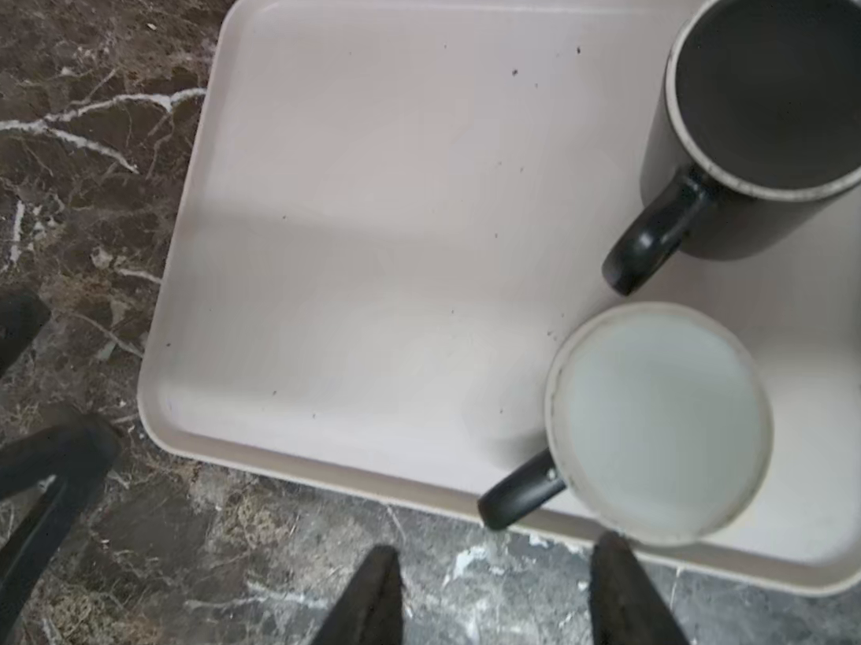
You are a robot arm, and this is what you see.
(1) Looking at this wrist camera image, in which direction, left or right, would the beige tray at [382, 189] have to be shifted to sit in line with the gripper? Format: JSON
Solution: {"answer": "right"}
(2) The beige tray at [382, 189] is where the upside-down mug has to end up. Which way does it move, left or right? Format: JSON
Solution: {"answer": "left"}
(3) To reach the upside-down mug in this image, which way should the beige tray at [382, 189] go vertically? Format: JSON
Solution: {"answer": "down"}
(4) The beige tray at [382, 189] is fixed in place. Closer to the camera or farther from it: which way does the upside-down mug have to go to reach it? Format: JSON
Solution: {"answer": "farther"}
